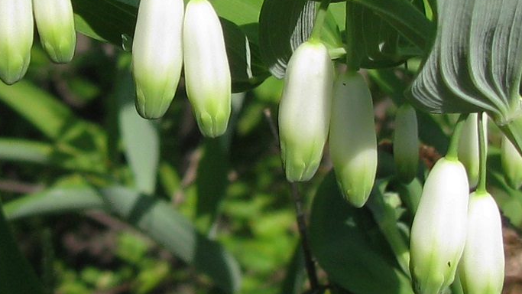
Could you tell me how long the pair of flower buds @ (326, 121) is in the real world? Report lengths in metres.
0.02

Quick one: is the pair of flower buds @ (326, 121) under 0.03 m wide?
Yep

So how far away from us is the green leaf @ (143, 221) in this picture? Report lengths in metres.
0.31

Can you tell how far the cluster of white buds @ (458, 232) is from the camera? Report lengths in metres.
0.17

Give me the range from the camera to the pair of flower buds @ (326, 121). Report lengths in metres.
0.17

